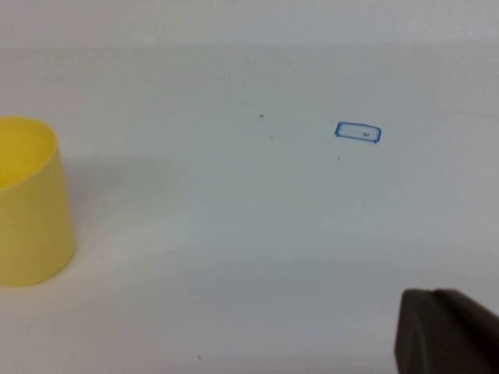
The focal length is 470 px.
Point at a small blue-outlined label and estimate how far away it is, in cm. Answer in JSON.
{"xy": [359, 132], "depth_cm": 39.4}
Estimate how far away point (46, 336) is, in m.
0.259
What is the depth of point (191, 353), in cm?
25.0
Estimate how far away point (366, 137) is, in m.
0.388
